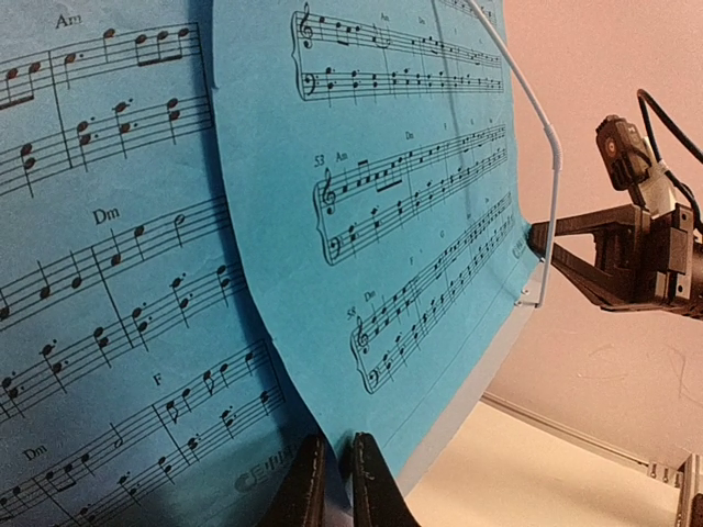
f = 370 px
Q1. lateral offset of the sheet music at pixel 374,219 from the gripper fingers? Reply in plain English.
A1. 0.9 cm to the right.

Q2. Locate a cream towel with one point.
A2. The camera can't see the cream towel from here.

